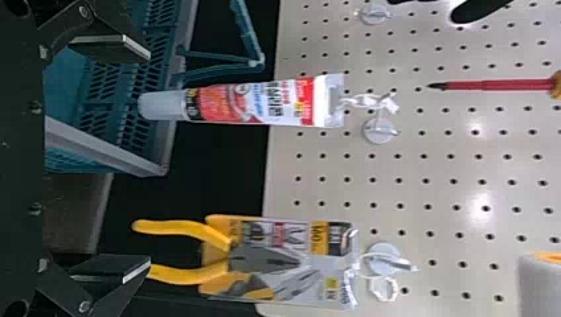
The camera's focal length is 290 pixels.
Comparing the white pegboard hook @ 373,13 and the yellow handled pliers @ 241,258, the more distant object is the white pegboard hook.
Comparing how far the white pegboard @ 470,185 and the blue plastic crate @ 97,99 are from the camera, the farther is the blue plastic crate.
